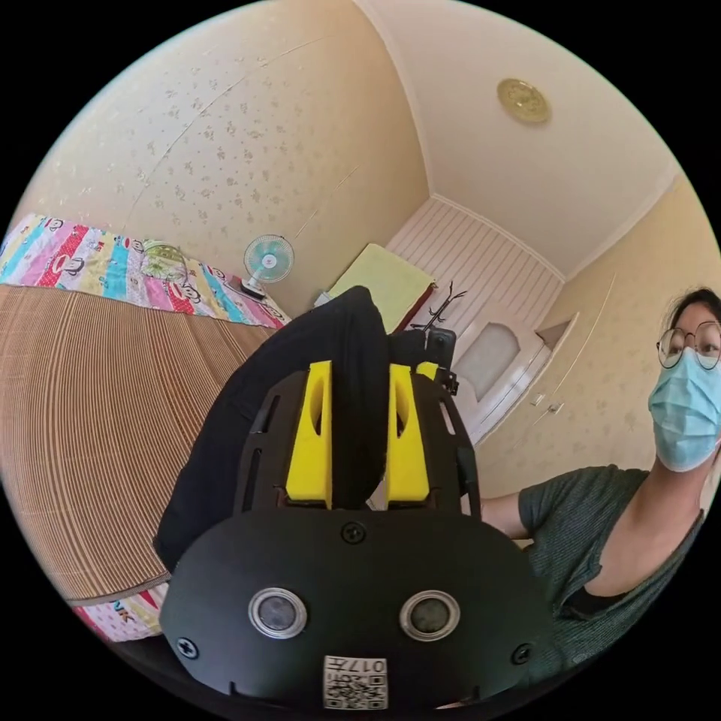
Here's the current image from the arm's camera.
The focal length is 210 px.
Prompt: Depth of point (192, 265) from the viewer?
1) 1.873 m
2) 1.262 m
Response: 2)

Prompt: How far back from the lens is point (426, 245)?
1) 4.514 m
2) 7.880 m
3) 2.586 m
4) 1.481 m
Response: 3)

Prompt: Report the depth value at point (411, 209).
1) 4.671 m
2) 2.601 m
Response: 2)

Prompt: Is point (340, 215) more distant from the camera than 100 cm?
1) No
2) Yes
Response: 2)

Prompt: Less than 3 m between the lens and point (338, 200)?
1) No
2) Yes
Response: 2)

